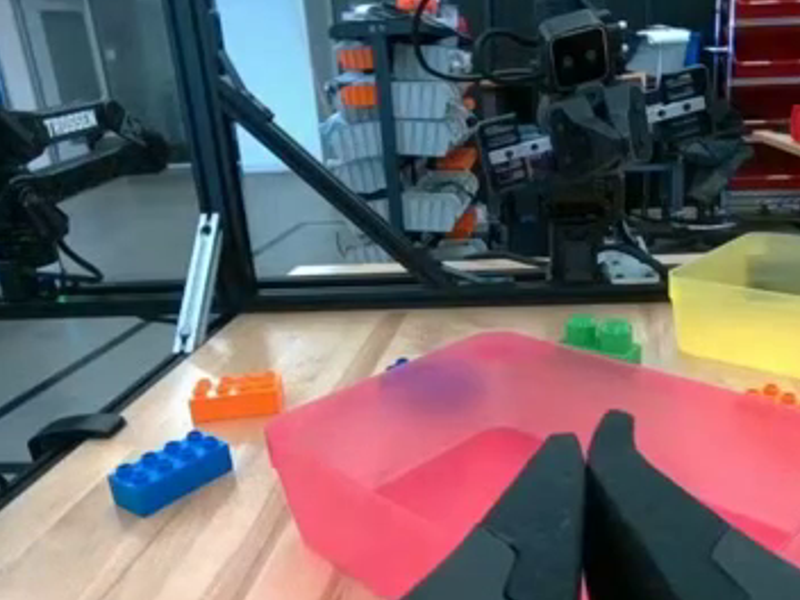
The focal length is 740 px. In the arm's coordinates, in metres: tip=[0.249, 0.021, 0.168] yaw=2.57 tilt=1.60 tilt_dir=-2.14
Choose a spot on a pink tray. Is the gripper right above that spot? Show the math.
Pink tray: at (401, 453)
Spot straight below the gripper: below the picture
Offset right in the picture ≈ -0.085 m
Offset up in the picture ≈ 0.308 m
Picture right, in the arm's axes = (cos(yaw), sin(yaw)) = (cos(2.57), sin(2.57)) = (-0.841, 0.541)
Picture up, in the arm's axes = (-sin(yaw), cos(yaw)) = (-0.541, -0.841)
Move = offset right × picture right + offset up × picture up = -0.085 × (-0.841, 0.541) + 0.308 × (-0.541, -0.841) = (-0.095, -0.305) m
Target = tip + move = (0.249, 0.021) + (-0.095, -0.305) = (0.154, -0.284) m
Length of the move = √((-0.095)² + (-0.305)²) = 0.319 m
Lined up (within 0.02 m)? 0.319 ≥ 0.02, so no
